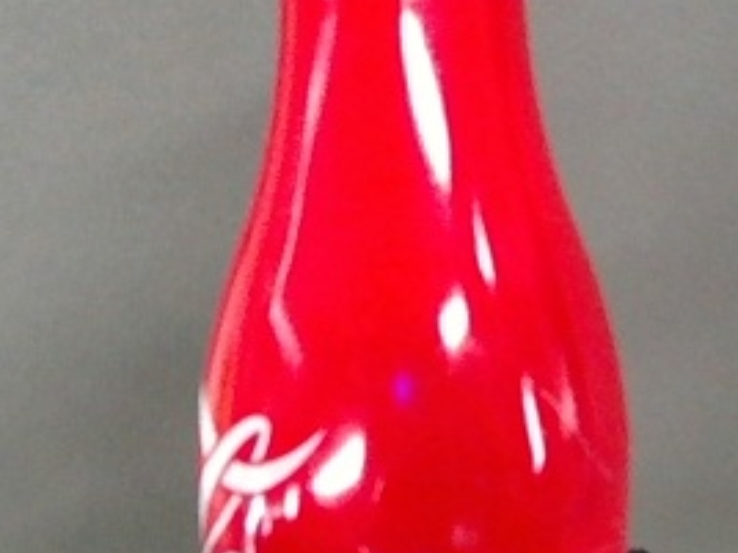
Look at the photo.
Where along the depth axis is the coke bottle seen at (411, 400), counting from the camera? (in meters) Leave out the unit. 0.106
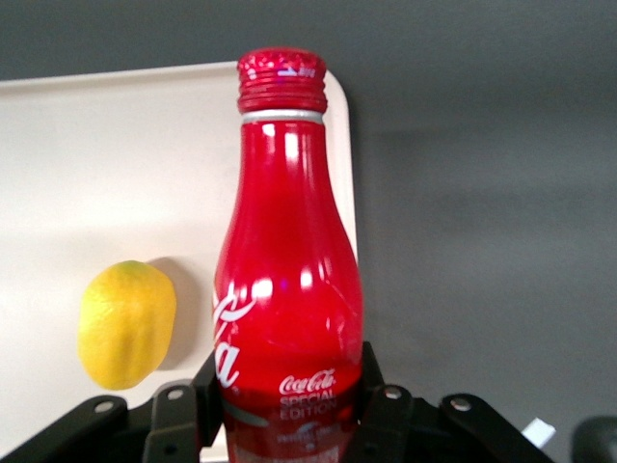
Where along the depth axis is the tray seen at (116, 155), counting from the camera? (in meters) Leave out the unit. 0.241
